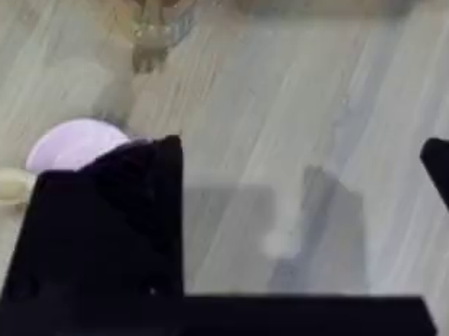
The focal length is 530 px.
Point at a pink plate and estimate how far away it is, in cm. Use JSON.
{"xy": [80, 139], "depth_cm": 36.2}
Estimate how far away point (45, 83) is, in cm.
37.8
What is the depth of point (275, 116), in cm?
38.3
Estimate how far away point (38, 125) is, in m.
0.37
